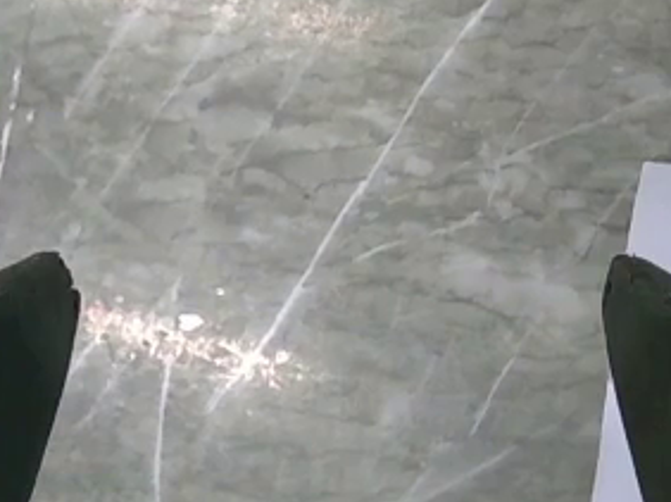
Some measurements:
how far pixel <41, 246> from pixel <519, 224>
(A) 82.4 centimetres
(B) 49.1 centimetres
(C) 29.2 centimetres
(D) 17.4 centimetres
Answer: (D) 17.4 centimetres
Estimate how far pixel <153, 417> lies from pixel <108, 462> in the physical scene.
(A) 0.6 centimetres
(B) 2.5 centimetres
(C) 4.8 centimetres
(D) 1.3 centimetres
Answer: (B) 2.5 centimetres
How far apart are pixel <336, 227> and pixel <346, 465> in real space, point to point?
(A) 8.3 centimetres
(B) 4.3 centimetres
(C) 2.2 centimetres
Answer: (A) 8.3 centimetres
